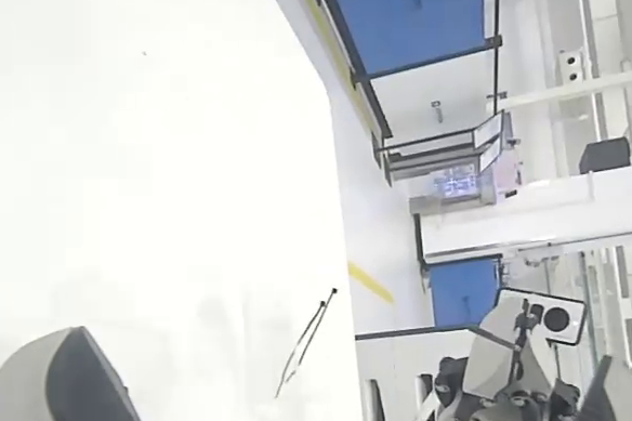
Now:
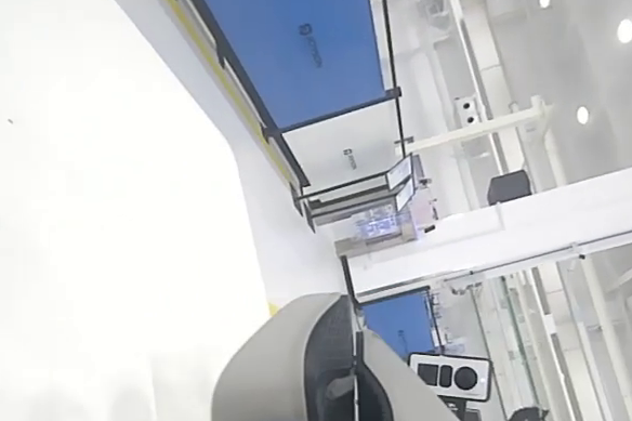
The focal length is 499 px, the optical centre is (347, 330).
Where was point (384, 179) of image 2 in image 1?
[470, 136]
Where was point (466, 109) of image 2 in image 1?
[571, 65]
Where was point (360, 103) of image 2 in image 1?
[457, 51]
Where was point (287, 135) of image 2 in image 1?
[375, 82]
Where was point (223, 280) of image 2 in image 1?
[306, 225]
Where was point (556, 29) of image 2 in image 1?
out of view
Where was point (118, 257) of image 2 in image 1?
[214, 190]
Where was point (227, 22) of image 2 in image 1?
out of view
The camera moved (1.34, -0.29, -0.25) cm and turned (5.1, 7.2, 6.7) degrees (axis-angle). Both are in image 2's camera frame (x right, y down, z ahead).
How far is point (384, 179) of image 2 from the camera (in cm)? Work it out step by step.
In image 1: (470, 136)
Lens distortion: small
With the camera's turn undone = (470, 136) rotated by (-5.1, -7.2, -6.7) degrees = (383, 180)
Parallax in x = 383 − 384 = -1 px, too small to triangulate
Estimated depth ≈ 357.5 cm
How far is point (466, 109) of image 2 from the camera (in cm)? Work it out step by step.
In image 1: (571, 65)
Lens distortion: small
With the camera's turn undone = (571, 65) rotated by (-5.1, -7.2, -6.7) degrees = (465, 111)
Parallax in y = 111 − 109 = 2 px, too small to triangulate
Estimated depth ≈ 428.2 cm
